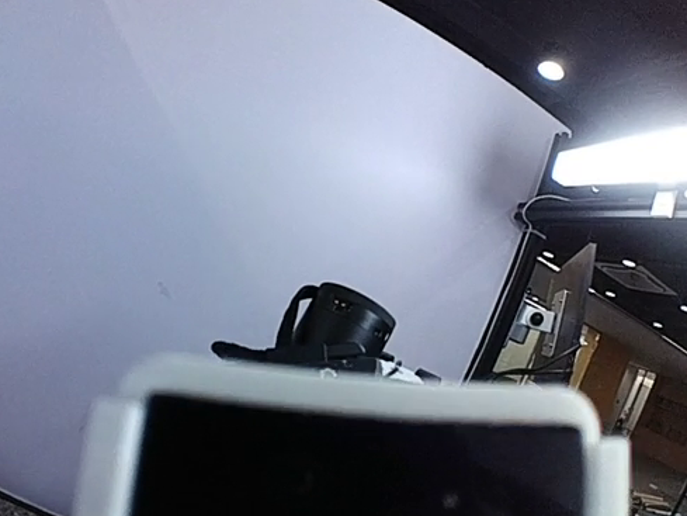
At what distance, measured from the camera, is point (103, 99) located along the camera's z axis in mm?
611

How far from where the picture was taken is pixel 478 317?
0.79 meters

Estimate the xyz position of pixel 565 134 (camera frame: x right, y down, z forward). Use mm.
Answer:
(412, -226, 809)

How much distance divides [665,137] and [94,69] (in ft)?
2.52

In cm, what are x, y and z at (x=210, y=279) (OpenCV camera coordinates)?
(-19.0, 3.0, 66.9)

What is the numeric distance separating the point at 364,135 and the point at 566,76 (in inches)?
100.56

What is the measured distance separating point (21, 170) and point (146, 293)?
0.872 feet

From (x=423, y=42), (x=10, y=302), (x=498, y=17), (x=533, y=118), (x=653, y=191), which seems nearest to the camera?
(x=653, y=191)

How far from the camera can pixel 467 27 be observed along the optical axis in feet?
8.55

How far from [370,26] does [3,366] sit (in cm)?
77.9

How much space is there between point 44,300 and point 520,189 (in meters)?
0.79

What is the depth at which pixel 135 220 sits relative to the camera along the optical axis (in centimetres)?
63.6

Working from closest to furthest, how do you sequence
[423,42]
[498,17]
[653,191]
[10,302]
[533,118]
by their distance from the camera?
[653,191] < [10,302] < [423,42] < [533,118] < [498,17]

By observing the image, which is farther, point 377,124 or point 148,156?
point 377,124

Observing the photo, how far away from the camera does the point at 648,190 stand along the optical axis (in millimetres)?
508

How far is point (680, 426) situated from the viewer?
4863 millimetres

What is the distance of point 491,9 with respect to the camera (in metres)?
2.40

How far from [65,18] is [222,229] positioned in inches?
16.40

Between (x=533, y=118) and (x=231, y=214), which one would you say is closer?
(x=231, y=214)

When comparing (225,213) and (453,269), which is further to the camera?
(453,269)

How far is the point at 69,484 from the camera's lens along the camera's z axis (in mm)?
622

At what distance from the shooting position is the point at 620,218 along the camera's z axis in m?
0.56

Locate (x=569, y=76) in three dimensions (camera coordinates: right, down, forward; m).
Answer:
(1.426, -1.118, 2.646)
